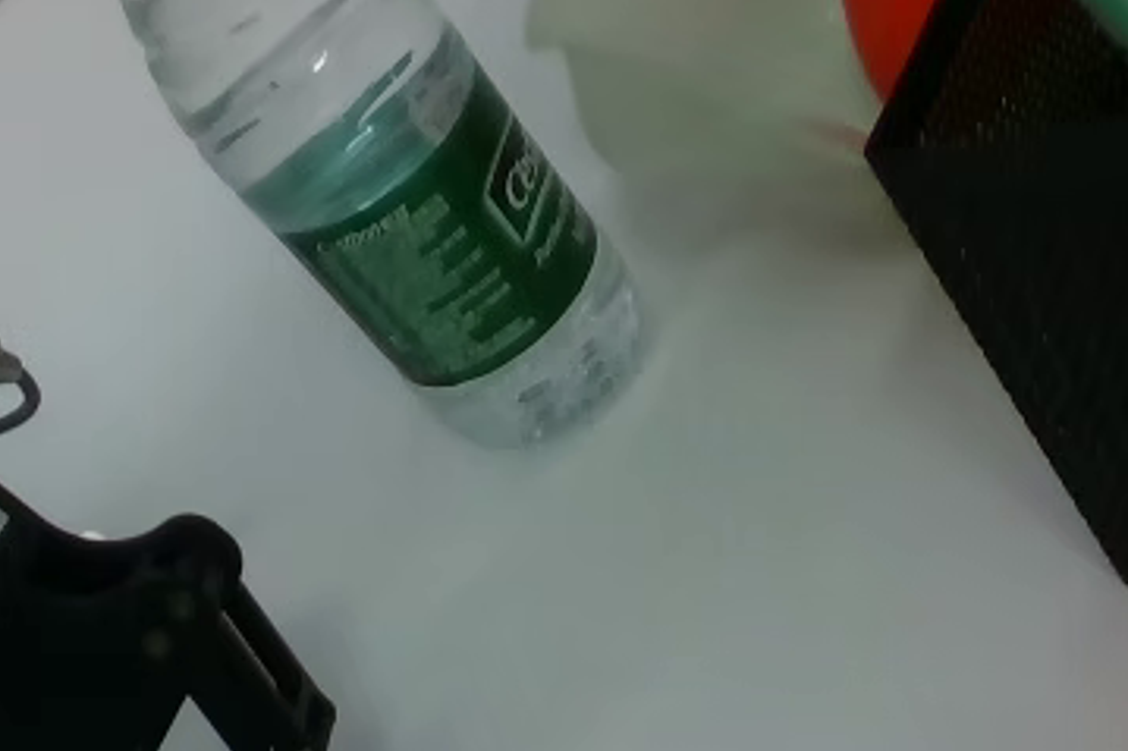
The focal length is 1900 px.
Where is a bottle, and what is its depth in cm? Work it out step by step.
Location: (306, 58)
Endpoints: (222, 176), (442, 14)
Apparent size = sqrt((442 - 222)^2 + (176 - 14)^2) = 273 px
Actual size: about 5.8 cm
Distance = focal length * actual size / apparent size = 1900 * 5.8 / 273 = 40.4 cm
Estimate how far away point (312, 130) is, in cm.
39.4
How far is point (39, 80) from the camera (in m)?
0.796
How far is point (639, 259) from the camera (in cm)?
48.1
